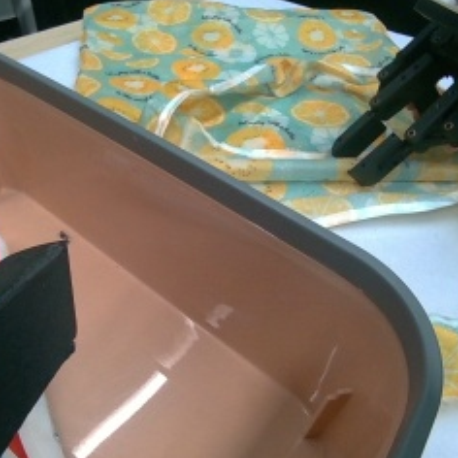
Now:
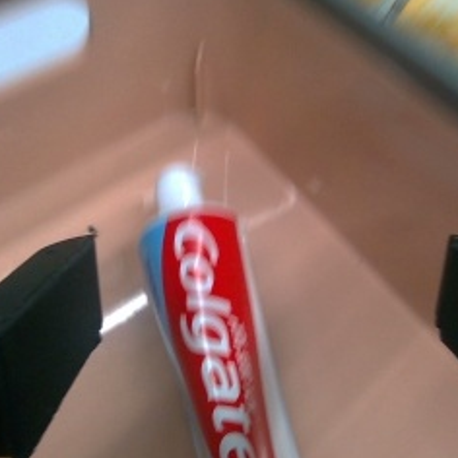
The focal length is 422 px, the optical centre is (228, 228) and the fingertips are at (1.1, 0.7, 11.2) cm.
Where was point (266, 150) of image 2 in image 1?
[47, 204]
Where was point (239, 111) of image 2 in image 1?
[24, 180]
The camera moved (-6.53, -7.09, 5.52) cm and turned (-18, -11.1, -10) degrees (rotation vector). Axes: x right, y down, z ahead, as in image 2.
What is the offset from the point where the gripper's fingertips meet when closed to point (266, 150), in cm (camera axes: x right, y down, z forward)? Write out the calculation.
In image 1: (47, 204)
Lens distortion: small
Corrected for the turn = (47, 204) rotated by (18, 11.1, 10) degrees = (146, 45)
Parallax in x = 146 − 266 = -120 px
Pixels from centre = 146 − 228 = -82 px
Depth = (focal length × move right − pixels from centre × move ahead) ÷ parallax = (422 × (-6.53) − (-82) × 5.52) ÷ (-120) = (-2755.66 − (-452.64)) ÷ (-120) = -2303.02 ÷ (-120) = 19.2 cm
Right of the camera = (x − centre x) × depth ÷ focal length = (266 − 228) × 19.2 ÷ 422 = 1.7 cm
Down from the camera = (y − centre y) × depth ÷ focal length = (150 − 228) × 19.2 ÷ 422 = -3.5 cm
Offset = (right, down, depth) − fingertips = (1.7, -3.5, 19.2) − (1.1, 0.7, 11.2) = (0.6, -4.2, 8.0) cm
Between the fingers? no
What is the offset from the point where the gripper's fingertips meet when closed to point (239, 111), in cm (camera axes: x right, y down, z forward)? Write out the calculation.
In image 1: (24, 180)
Lens distortion: small
Corrected for the turn = (24, 180) rotated by (18, 11.1, 10) degrees = (126, 15)
Parallax in x = 126 − 239 = -113 px
Pixels from centre = 126 − 228 = -102 px
Depth = (focal length × move right − pixels from centre × move ahead) ÷ parallax = (422 × (-6.53) − (-102) × 5.52) ÷ (-113) = (-2755.66 − (-563.04)) ÷ (-113) = -2192.62 ÷ (-113) = 19.4 cm
Right of the camera = (x − centre x) × depth ÷ focal length = (239 − 228) × 19.4 ÷ 422 = 0.5 cm
Down from the camera = (y − centre y) × depth ÷ focal length = (111 − 228) × 19.4 ÷ 422 = -5.4 cm
Offset = (right, down, depth) − fingertips = (0.5, -5.4, 19.4) − (1.1, 0.7, 11.2) = (-0.6, -6.1, 8.2) cm
Between the fingers? no
